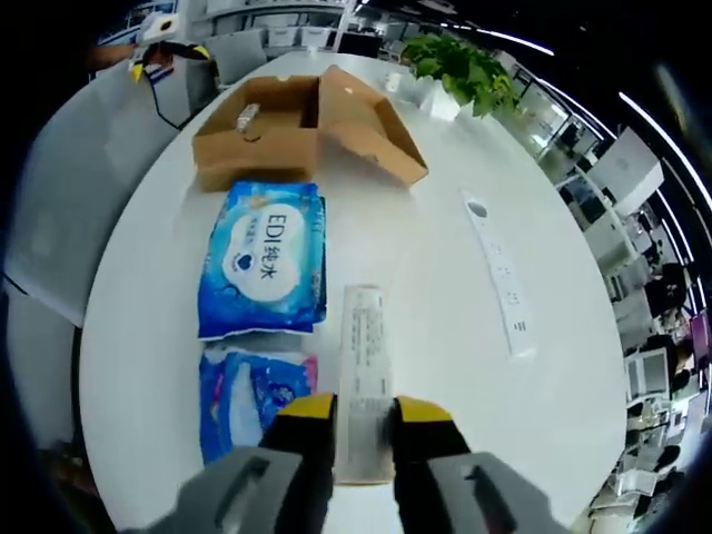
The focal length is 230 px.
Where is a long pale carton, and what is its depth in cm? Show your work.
Location: (363, 373)
Opposite edges: (339, 385), (391, 385)
Apparent size = 391 − 339 = 52 px
True size ≈ 2.5 cm
Depth = focal length × true size / apparent size = 230 × 2.5 / 52 = 11.1 cm
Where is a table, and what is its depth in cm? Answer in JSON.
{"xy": [445, 334], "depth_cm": 24.2}
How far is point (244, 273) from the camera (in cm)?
18.5
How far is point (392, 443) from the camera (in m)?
0.09
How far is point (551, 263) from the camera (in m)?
0.38
